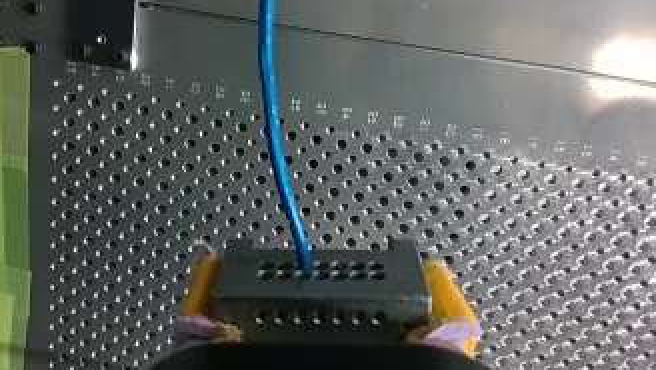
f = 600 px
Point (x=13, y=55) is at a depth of 47.3 cm.
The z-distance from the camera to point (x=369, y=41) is 44.7 cm.
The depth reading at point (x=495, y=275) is 48.6 cm.
